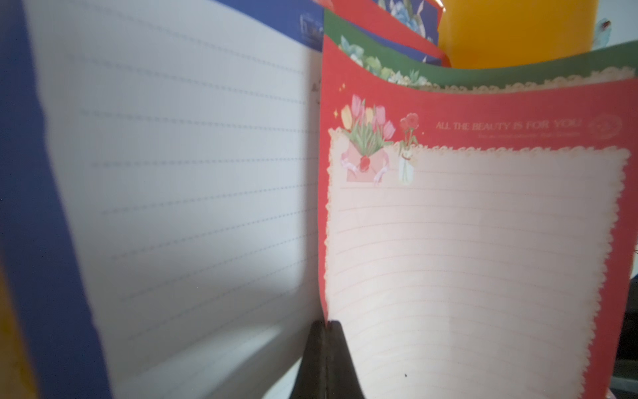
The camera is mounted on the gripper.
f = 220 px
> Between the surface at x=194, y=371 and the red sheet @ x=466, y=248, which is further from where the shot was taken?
the red sheet @ x=466, y=248
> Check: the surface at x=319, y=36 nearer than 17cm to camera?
yes
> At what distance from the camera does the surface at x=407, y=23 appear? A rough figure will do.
11cm
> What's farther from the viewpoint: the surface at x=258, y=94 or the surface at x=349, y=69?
the surface at x=349, y=69
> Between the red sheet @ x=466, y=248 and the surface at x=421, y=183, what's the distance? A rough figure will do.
4cm
